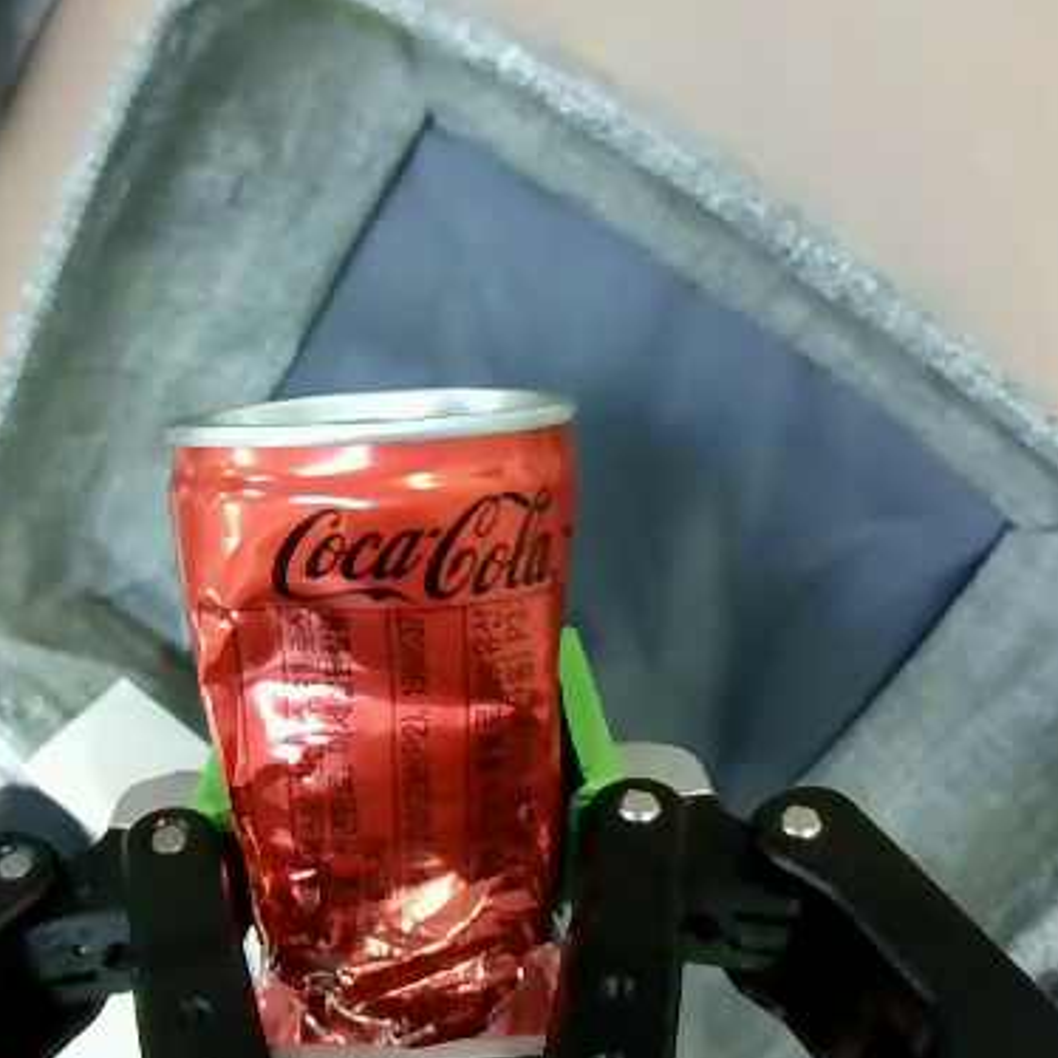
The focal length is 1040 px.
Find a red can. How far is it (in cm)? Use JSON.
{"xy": [369, 538], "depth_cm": 10.3}
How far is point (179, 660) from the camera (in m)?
0.328
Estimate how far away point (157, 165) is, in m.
0.234
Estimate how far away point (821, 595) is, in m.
0.284
